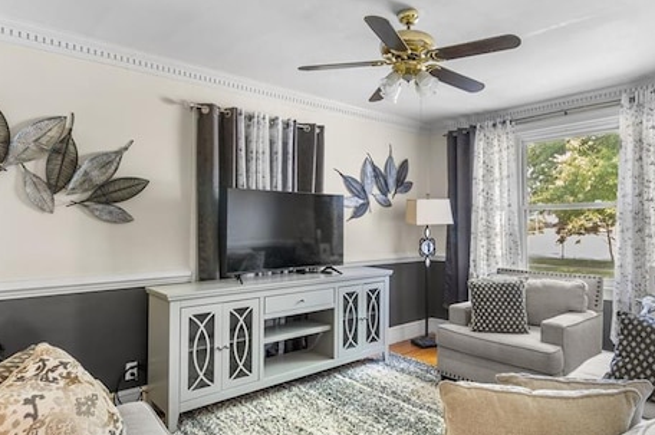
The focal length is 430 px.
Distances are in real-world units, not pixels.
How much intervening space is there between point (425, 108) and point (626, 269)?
238cm

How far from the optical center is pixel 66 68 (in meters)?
2.91

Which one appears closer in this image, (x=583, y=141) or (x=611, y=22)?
(x=611, y=22)

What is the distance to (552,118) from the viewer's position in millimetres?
3996

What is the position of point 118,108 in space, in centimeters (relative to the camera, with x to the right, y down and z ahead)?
(-141, -74, 309)

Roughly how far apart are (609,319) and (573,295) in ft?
2.21

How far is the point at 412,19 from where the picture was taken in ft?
7.75

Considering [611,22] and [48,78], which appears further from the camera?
[48,78]

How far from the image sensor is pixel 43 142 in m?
2.80

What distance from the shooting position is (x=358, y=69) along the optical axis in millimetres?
3295

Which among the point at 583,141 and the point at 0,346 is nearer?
the point at 0,346

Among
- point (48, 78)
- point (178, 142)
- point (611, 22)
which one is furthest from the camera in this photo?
point (178, 142)

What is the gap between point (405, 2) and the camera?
2.29 meters

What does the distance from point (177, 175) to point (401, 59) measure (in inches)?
75.2

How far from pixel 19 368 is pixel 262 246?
198 cm

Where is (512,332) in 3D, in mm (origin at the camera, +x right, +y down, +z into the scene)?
(1392, 865, 3105)

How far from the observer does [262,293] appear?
3.18m

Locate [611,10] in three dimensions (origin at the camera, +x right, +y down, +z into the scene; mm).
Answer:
(1561, -1135, 2284)

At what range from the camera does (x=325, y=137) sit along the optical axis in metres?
4.17

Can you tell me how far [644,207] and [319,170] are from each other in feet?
9.06

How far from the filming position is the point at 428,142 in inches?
202

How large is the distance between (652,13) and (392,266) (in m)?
3.15

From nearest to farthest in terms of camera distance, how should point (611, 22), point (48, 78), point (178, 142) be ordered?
point (611, 22) < point (48, 78) < point (178, 142)
